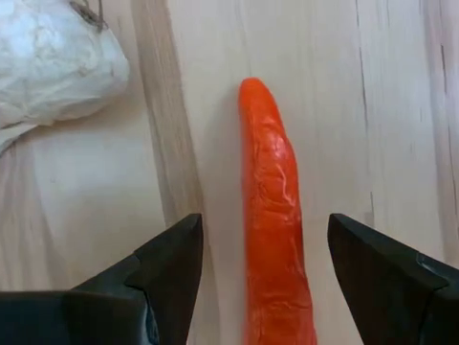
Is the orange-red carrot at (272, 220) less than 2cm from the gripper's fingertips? Yes.
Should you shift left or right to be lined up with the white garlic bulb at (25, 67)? Left.
